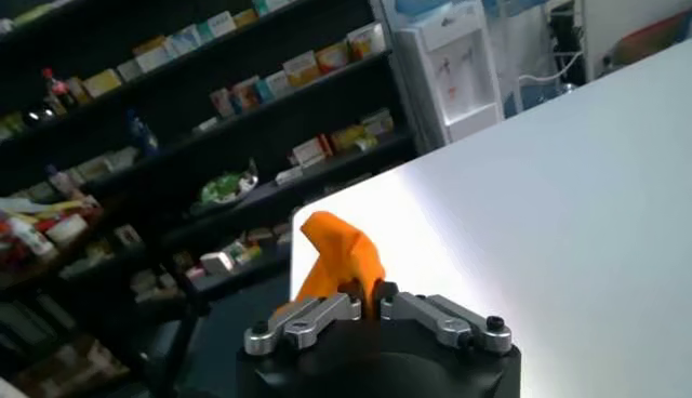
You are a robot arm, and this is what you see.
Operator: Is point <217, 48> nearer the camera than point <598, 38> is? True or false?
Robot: True.
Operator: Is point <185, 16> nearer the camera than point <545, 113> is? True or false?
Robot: False.
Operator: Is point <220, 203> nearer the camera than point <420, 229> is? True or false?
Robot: False.
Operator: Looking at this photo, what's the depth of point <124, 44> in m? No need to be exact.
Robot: About 1.6 m.
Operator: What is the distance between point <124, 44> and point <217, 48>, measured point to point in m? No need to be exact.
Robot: About 0.4 m.
